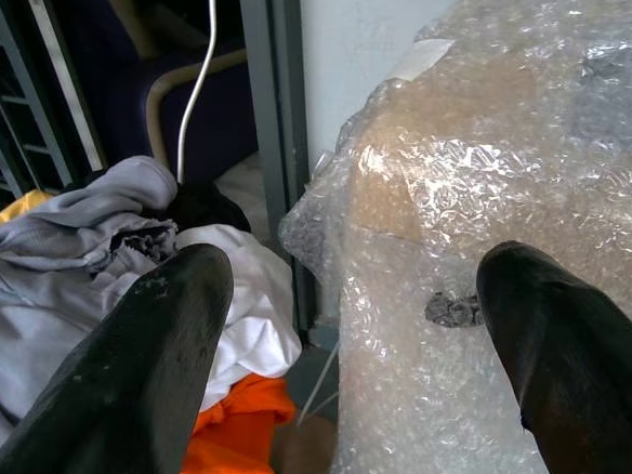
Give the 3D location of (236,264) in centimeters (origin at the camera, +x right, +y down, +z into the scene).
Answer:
(-6.4, 2.2, 35.8)

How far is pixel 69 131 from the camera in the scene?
1.22 m

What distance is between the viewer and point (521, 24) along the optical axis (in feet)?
0.58

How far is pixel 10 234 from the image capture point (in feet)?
0.95

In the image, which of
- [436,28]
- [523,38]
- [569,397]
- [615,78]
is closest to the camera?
[569,397]

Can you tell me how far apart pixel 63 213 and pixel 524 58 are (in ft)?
1.01

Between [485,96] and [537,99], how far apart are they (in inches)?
0.72

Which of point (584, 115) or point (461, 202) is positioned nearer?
point (584, 115)

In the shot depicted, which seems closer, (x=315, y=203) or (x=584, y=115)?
(x=584, y=115)

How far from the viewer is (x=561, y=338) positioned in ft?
0.22

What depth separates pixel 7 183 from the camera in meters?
1.28

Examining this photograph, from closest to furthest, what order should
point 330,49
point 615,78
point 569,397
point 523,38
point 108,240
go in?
point 569,397
point 615,78
point 523,38
point 108,240
point 330,49

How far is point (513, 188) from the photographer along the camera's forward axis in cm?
16.0

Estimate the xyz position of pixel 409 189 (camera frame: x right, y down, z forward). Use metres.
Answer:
(0.039, -0.020, 0.183)

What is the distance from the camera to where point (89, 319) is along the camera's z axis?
0.25 meters

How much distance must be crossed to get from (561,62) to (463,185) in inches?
2.18

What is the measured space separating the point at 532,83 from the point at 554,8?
0.04 meters

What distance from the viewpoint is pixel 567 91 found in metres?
0.15

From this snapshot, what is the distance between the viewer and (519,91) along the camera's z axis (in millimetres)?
159

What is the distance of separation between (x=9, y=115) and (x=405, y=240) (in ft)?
4.27

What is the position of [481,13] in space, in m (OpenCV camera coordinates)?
(0.075, -0.101, 0.196)

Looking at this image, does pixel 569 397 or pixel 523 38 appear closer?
pixel 569 397
